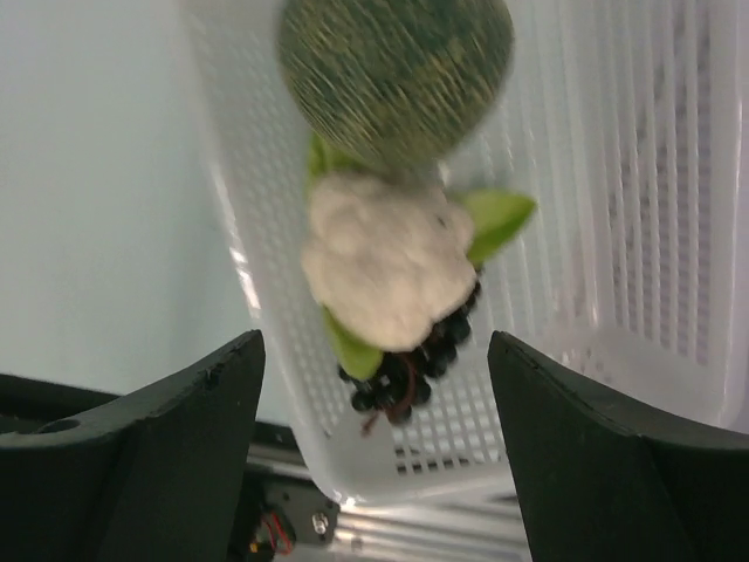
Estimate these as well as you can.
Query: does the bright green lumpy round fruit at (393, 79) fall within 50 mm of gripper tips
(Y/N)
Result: N
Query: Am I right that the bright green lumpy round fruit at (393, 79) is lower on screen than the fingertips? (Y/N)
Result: N
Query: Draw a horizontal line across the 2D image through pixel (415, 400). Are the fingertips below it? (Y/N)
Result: N
